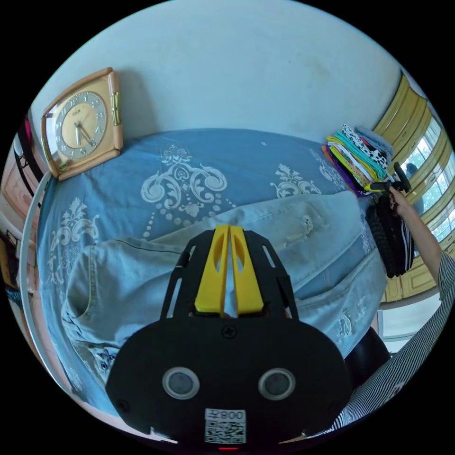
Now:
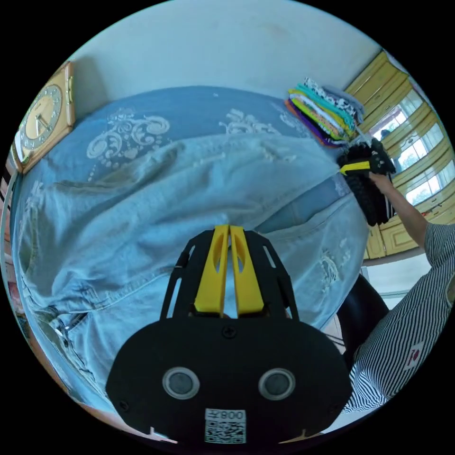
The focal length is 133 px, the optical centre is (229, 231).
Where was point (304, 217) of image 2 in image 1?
[333, 282]
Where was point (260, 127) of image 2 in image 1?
[304, 186]
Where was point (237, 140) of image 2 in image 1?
[286, 205]
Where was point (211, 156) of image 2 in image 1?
[265, 223]
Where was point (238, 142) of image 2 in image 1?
[287, 208]
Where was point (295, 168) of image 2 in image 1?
[331, 233]
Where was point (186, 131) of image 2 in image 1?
[243, 192]
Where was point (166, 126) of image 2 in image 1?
[223, 182]
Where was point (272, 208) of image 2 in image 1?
[310, 278]
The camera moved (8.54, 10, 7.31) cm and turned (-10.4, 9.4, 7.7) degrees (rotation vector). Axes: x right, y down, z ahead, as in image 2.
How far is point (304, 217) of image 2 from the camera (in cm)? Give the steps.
In image 1: (333, 282)
Lens distortion: too large to triangulate
Depth: about 35.8 cm
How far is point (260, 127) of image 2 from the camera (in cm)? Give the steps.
In image 1: (304, 186)
Lens distortion: too large to triangulate
Depth: about 44.9 cm
